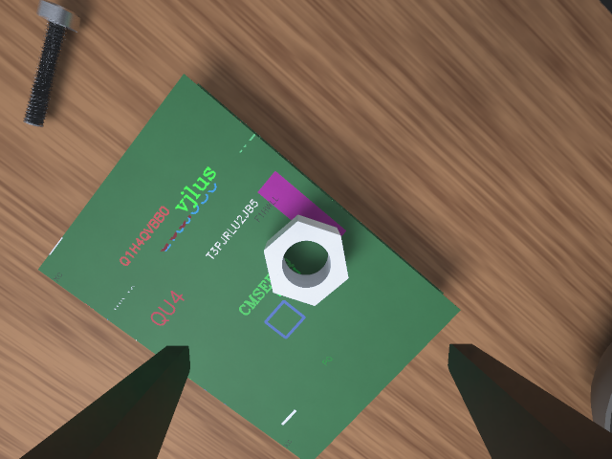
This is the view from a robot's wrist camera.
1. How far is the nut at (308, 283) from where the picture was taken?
19.8 cm
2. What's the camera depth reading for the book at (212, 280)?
21.2 cm
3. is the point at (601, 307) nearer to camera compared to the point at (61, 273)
no
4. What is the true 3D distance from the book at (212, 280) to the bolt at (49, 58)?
14.6 cm
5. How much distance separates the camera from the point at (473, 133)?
22.5 cm
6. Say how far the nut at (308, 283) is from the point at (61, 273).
13.6 cm
